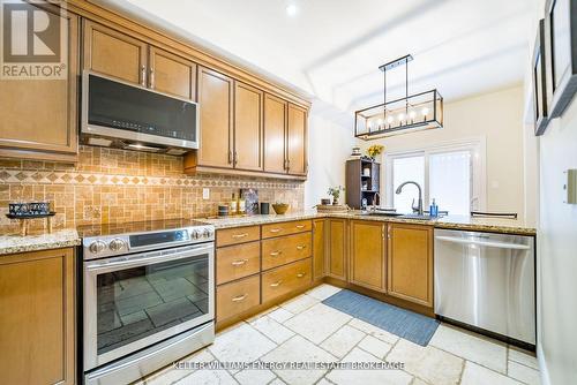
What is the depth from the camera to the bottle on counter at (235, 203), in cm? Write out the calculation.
Edges: (234, 192), (234, 214)
True span across the view ≈ 26.2 cm
Span in pixels = 214 − 192 = 22 px
Focal length ≈ 240 px
Distance = focal length × true span / span in pixels = 240 × 26.2 / 22 = 285.8 cm
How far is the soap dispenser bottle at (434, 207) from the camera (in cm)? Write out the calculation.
Edges: (434, 198), (433, 217)
True span across the view ≈ 20.5 cm
Span in pixels = √((434 − 433)² + (217 − 198)²) = 19 px
Distance = focal length × true span / span in pixels = 240 × 20.5 / 19 = 258.9 cm
